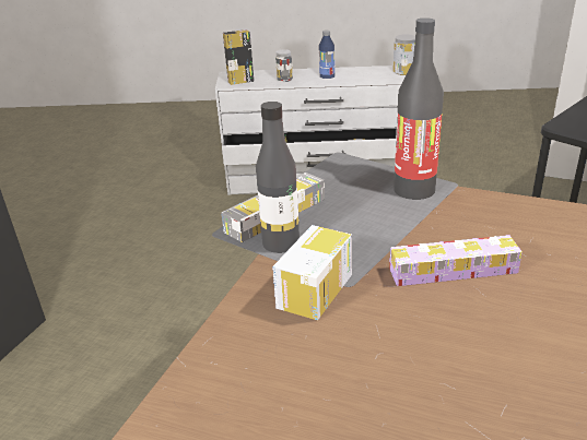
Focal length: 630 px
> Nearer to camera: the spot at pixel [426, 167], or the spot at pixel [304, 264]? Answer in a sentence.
From the camera's viewpoint, the closer of the spot at pixel [426, 167] and the spot at pixel [304, 264] is the spot at pixel [304, 264].
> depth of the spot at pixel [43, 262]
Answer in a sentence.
The range from the camera to the spot at pixel [43, 262] is 2.274 metres.
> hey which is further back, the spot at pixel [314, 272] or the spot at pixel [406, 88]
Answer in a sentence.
In this photo, of the spot at pixel [314, 272] and the spot at pixel [406, 88], the more distant one is the spot at pixel [406, 88].
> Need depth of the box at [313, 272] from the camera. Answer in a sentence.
The camera depth at the box at [313, 272] is 0.827 metres.
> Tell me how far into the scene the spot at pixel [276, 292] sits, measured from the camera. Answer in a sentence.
The distance from the camera to the spot at pixel [276, 292] is 0.864 metres.
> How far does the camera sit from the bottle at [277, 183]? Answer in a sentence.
Relative to the camera, the bottle at [277, 183] sits at a depth of 0.938 metres.
